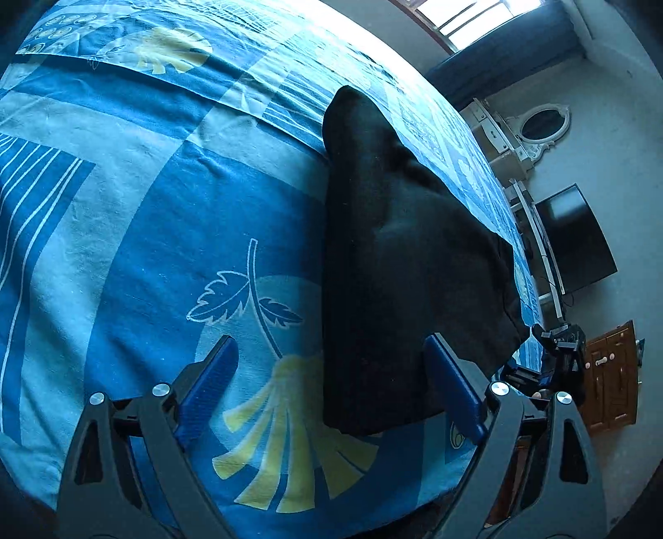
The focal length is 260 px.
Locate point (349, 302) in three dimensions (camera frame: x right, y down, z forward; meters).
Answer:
(0.009, 0.017, 0.126)

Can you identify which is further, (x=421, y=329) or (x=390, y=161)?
(x=390, y=161)

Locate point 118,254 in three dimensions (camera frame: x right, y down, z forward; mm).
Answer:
(-99, -6, 88)

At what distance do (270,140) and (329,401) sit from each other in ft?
0.600

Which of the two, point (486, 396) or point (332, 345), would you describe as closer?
point (486, 396)

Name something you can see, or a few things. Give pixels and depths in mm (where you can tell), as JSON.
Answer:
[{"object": "TV", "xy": [576, 236]}, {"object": "blue patterned bed sheet", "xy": [145, 207], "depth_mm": 104}, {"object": "white mirror", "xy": [543, 124]}, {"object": "wooden cabinet", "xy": [609, 373]}, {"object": "black pants", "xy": [398, 257], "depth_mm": 143}]

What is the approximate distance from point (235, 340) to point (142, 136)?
0.139 meters

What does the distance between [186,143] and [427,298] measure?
0.181 meters

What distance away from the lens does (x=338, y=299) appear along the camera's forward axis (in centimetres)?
13.1

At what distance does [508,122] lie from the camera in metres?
2.138

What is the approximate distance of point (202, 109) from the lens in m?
0.147

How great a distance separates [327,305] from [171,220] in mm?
94

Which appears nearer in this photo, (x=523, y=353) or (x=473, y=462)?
(x=473, y=462)

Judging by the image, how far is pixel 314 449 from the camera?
0.112 metres

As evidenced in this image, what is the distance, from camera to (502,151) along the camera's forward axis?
1817 millimetres

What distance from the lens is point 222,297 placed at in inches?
4.58

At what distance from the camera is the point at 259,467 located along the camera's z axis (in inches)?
3.60

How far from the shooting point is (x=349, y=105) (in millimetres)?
185
